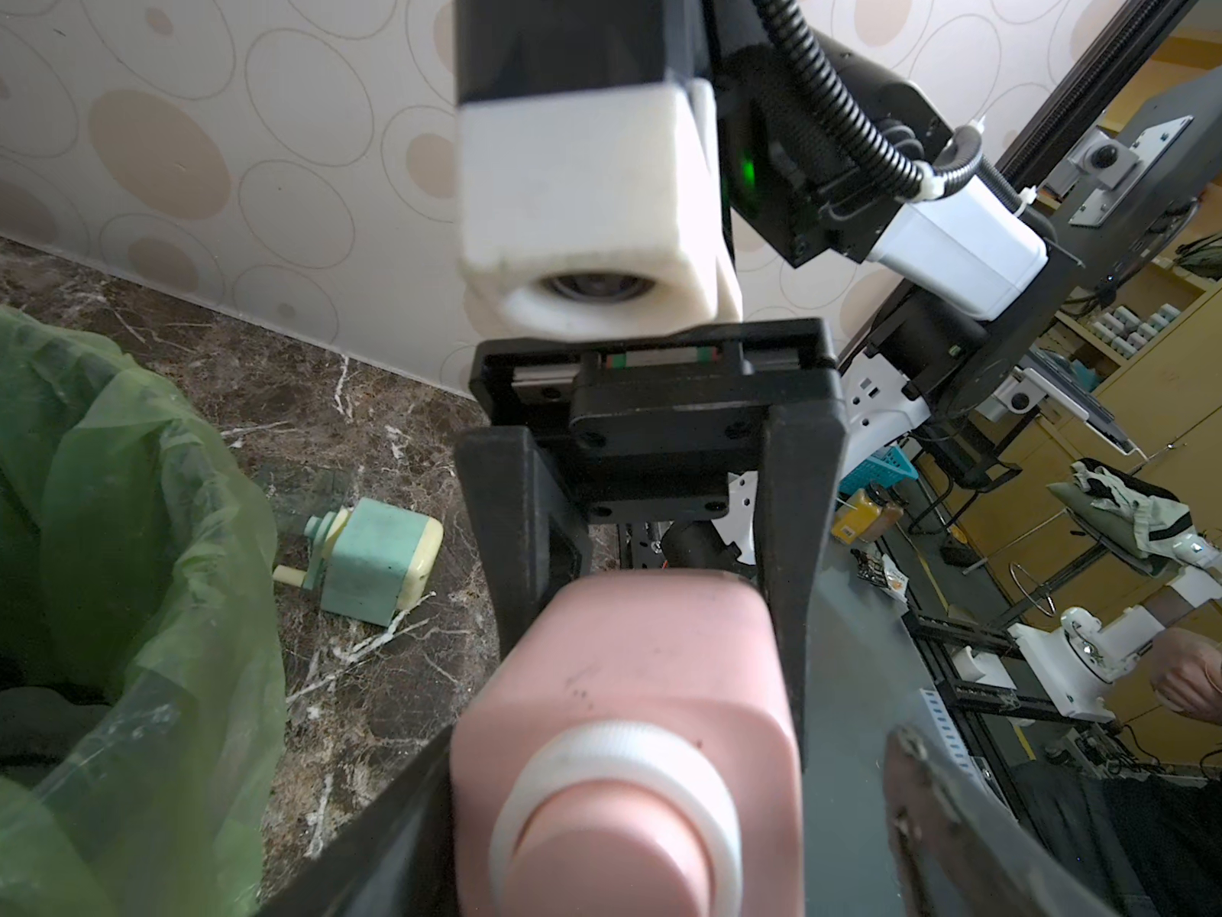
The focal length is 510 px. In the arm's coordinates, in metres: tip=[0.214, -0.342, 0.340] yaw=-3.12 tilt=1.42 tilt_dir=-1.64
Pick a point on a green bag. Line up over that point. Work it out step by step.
Green bag: pixel (114, 526)
Spot straight below the gripper: (682, 747)
Error right in the image ~ -0.173 m
Error up in the image ~ 0.097 m
Image right, in the arm's axes = (cos(yaw), sin(yaw)) = (cos(-3.12), sin(-3.12)) = (-1.000, -0.022)
Image up, in the arm's axes = (-sin(yaw), cos(yaw)) = (0.022, -1.000)
Move = error right * image right + error up * image up = -0.173 * (-1.000, -0.022) + 0.097 * (0.022, -1.000) = (0.175, -0.093) m
Goal = tip + move = (0.214, -0.342) + (0.175, -0.093) = (0.389, -0.435) m
Distance to move = sqrt(0.175**2 + (-0.093)**2) = 0.198 m
Lined up already (within 0.02 m)? 0.198 >= 0.02, so no
